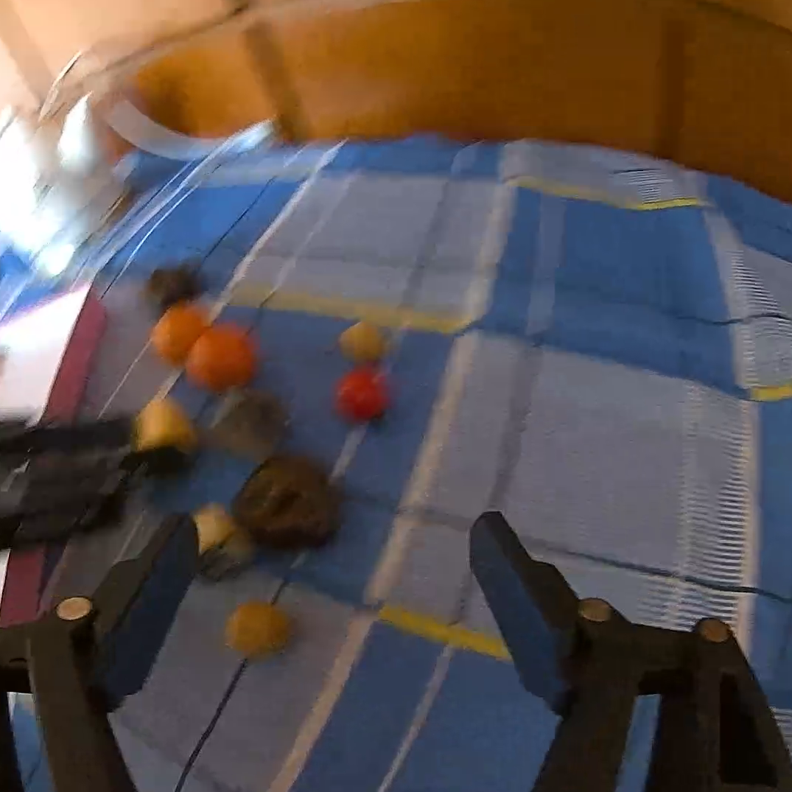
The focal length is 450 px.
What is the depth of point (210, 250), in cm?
35.3
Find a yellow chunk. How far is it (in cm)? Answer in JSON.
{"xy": [258, 628], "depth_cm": 16.4}
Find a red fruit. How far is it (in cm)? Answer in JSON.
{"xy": [361, 395], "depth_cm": 21.8}
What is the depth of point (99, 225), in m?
0.44
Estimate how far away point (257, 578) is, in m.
0.20
